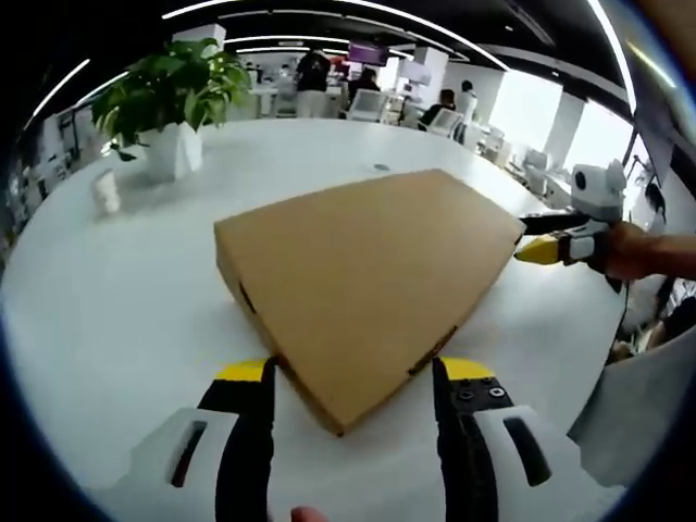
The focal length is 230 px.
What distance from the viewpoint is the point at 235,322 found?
189 millimetres

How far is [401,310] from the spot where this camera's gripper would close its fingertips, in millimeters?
36

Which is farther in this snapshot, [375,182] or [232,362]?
[375,182]

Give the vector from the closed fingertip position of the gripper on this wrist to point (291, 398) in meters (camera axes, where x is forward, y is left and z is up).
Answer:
(0.029, 0.048, -0.058)

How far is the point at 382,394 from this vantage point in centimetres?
8.6

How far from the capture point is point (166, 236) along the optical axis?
247 millimetres

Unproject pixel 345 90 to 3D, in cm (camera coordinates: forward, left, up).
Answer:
(213.9, 12.1, 195.0)

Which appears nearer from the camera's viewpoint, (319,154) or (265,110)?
(319,154)

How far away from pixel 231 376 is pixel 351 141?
0.684 meters

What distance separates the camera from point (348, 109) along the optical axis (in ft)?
7.459

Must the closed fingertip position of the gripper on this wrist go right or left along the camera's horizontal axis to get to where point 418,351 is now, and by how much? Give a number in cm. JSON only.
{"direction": "right", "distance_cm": 3.3}

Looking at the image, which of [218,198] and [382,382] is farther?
[218,198]

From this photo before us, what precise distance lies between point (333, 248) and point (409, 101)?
4199mm

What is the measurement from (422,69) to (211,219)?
4.274 m

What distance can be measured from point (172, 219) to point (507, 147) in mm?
5163

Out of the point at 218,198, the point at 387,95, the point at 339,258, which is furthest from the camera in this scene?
the point at 387,95

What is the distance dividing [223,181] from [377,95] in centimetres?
262.4

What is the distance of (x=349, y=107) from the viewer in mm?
2261

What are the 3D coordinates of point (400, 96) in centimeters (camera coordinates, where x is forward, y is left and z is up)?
(314.4, -76.2, 277.7)

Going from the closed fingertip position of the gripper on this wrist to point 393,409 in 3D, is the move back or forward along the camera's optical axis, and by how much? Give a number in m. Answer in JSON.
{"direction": "forward", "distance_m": 0.034}

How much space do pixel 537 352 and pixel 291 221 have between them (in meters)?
0.316

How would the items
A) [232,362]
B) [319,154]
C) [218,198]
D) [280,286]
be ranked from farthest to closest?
[319,154], [218,198], [232,362], [280,286]

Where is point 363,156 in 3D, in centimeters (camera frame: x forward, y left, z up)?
(54.4, -2.0, 26.4)

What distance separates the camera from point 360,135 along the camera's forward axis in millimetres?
709

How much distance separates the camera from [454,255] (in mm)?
160

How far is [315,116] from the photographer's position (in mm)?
2409

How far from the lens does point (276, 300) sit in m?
0.110
